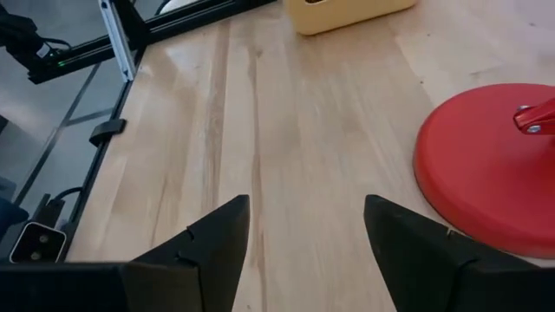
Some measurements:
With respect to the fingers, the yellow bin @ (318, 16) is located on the right.
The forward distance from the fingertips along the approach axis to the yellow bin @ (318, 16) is 12.9 in.
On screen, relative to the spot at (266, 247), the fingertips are higher.
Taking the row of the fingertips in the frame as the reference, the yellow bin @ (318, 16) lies above it.
